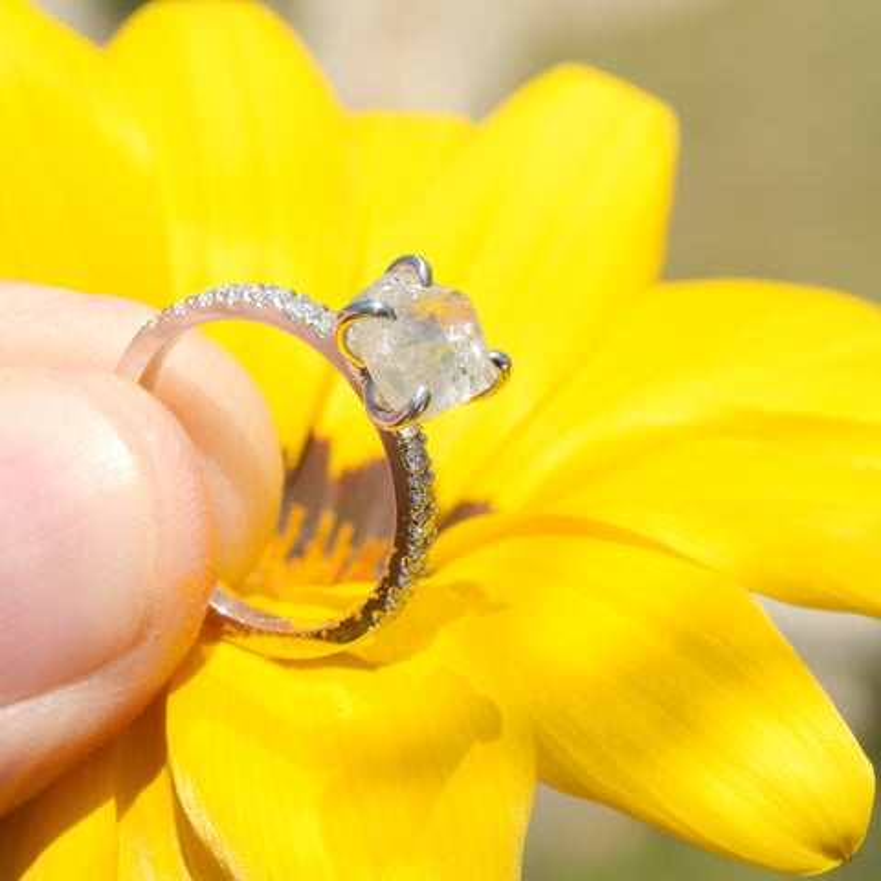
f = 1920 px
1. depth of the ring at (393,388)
11.1 cm
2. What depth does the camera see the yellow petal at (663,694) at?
11.1 cm
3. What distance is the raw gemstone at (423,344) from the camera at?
11.0 cm
